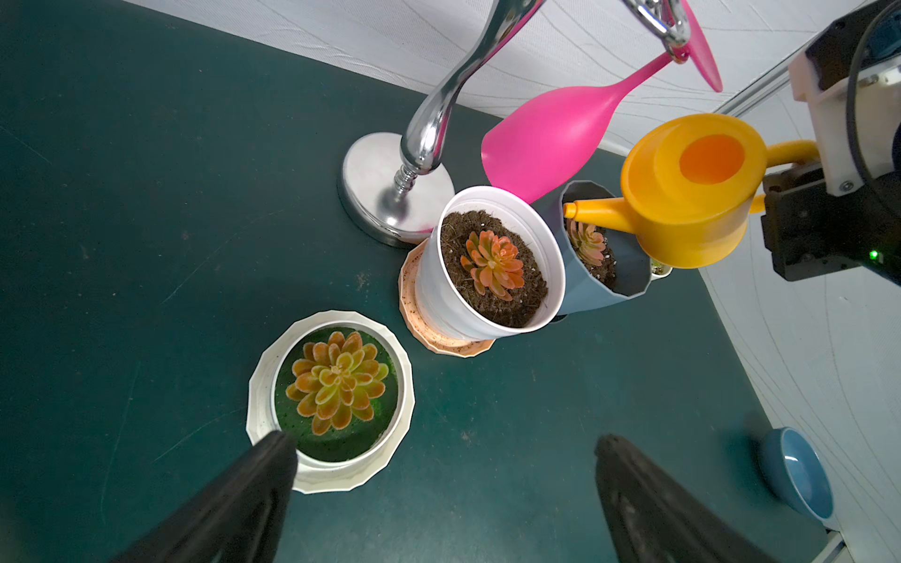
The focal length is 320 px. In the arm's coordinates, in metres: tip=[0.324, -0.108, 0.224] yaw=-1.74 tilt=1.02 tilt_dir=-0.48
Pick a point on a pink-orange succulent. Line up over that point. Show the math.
Pink-orange succulent: pixel (587, 241)
Where the gripper would land: (350, 448)
Gap right in the image ≈ 0.223 m
Gap up in the image ≈ 0.187 m
Image right, in the arm's axes = (cos(yaw), sin(yaw)) = (cos(-1.74), sin(-1.74)) = (-0.168, -0.986)
Image up, in the arm's axes = (-sin(yaw), cos(yaw)) = (0.986, -0.168)
Move = gap right × image right + gap up × image up = 0.223 × (-0.168, -0.986) + 0.187 × (0.986, -0.168) = (0.147, -0.251) m
Target = tip + move = (0.324, -0.108) + (0.147, -0.251) = (0.471, -0.359) m
Distance to move = √(0.147² + (-0.251)²) = 0.291 m
Lined up to begin with (within 0.02 m)? 0.291 ≥ 0.02, so no
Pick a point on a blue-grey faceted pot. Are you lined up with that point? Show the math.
Blue-grey faceted pot: pixel (584, 297)
Where the gripper would land: (350, 448)
Gap right in the image ≈ 0.214 m
Gap up in the image ≈ 0.128 m
Image right, in the arm's axes = (cos(yaw), sin(yaw)) = (cos(-1.74), sin(-1.74)) = (-0.168, -0.986)
Image up, in the arm's axes = (-sin(yaw), cos(yaw)) = (0.986, -0.168)
Move = gap right × image right + gap up × image up = 0.214 × (-0.168, -0.986) + 0.128 × (0.986, -0.168) = (0.090, -0.233) m
Target = tip + move = (0.324, -0.108) + (0.090, -0.233) = (0.414, -0.341) m
Distance to move = √(0.090² + (-0.233)²) = 0.250 m
Lined up (within 0.02 m)? 0.250 ≥ 0.02, so no
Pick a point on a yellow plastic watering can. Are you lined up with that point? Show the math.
Yellow plastic watering can: pixel (689, 194)
Where the gripper would land: (350, 448)
Gap right in the image ≈ 0.206 m
Gap up in the image ≈ 0.160 m
Image right, in the arm's axes = (cos(yaw), sin(yaw)) = (cos(-1.74), sin(-1.74)) = (-0.168, -0.986)
Image up, in the arm's axes = (-sin(yaw), cos(yaw)) = (0.986, -0.168)
Move = gap right × image right + gap up × image up = 0.206 × (-0.168, -0.986) + 0.160 × (0.986, -0.168) = (0.123, -0.230) m
Target = tip + move = (0.324, -0.108) + (0.123, -0.230) = (0.447, -0.338) m
Distance to move = √(0.123² + (-0.230)²) = 0.261 m
Lined up (within 0.02 m)? 0.261 ≥ 0.02, so no
